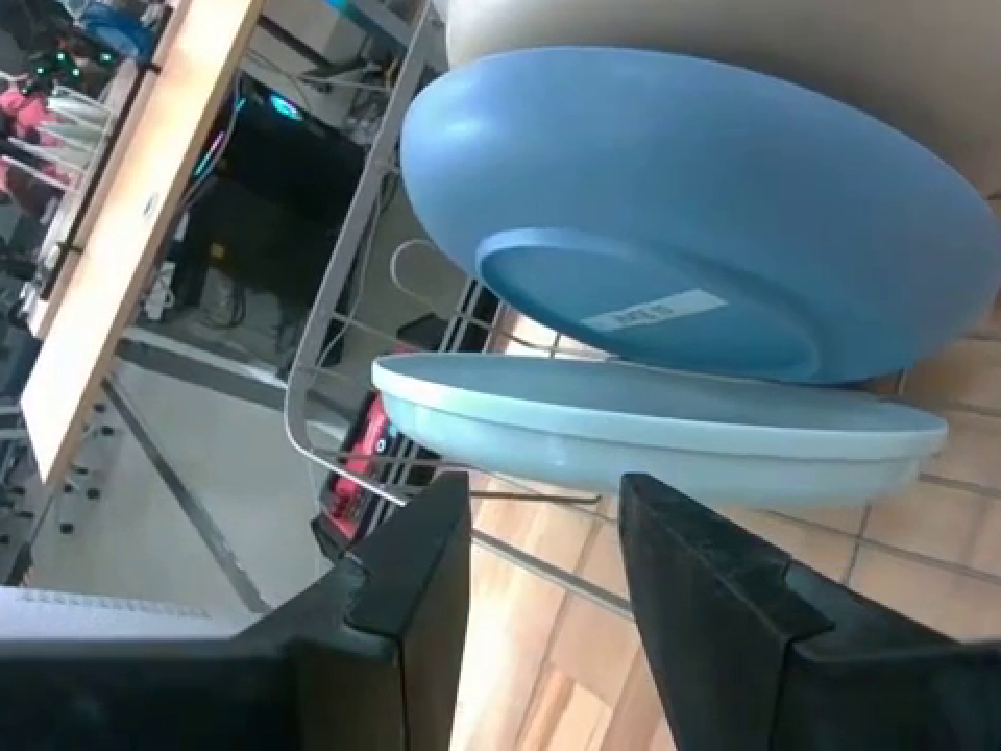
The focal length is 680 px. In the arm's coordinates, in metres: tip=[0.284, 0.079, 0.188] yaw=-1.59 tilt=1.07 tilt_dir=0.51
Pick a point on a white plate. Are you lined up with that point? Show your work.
White plate: at (566, 424)
Going straight down, the gripper lands at: (900, 639)
Offset right in the image ≈ -0.020 m
Offset up in the image ≈ 0.032 m
Image right, in the arm's axes = (cos(yaw), sin(yaw)) = (cos(-1.59), sin(-1.59)) = (-0.019, -1.000)
Image up, in the arm's axes = (-sin(yaw), cos(yaw)) = (1.000, -0.019)
Move = offset right · image right + offset up · image up = -0.020 · (-0.019, -1.000) + 0.032 · (1.000, -0.019) = (0.032, 0.019) m
Goal = tip + move = (0.284, 0.079) + (0.032, 0.019) = (0.316, 0.098) m
Length of the move = √(0.032² + 0.019²) = 0.037 m
Lined up (within 0.02 m)? 0.037 ≥ 0.02, so no
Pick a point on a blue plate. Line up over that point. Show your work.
Blue plate: at (680, 207)
Going straight down, the gripper lands at: (900, 639)
Offset right in the image ≈ 0.018 m (measured parallel to the ground, though from here the point appears left of the landing spot)
Offset up in the image ≈ 0.074 m
Image right, in the arm's axes = (cos(yaw), sin(yaw)) = (cos(-1.59), sin(-1.59)) = (-0.019, -1.000)
Image up, in the arm's axes = (-sin(yaw), cos(yaw)) = (1.000, -0.019)
Move = offset right · image right + offset up · image up = 0.018 · (-0.019, -1.000) + 0.074 · (1.000, -0.019) = (0.074, -0.019) m
Goal = tip + move = (0.284, 0.079) + (0.074, -0.019) = (0.358, 0.060) m
Length of the move = √(0.074² + (-0.019)²) = 0.076 m
Lined up already (within 0.02 m)? 0.076 ≥ 0.02, so no
